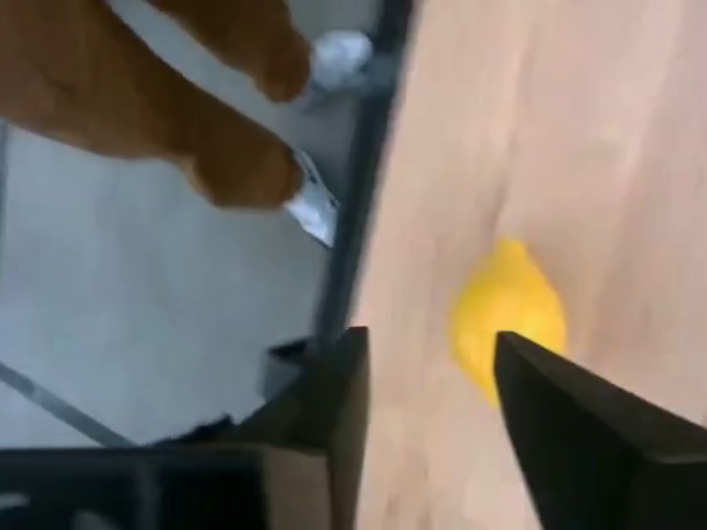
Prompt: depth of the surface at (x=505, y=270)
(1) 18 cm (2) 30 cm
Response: 1

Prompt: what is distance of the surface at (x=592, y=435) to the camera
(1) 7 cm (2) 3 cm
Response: 1

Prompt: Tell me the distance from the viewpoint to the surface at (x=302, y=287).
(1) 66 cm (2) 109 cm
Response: 2

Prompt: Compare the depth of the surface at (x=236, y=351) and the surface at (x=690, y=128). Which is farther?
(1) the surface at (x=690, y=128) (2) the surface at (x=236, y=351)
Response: 2

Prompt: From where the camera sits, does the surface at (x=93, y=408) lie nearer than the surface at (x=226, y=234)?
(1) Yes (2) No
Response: 2

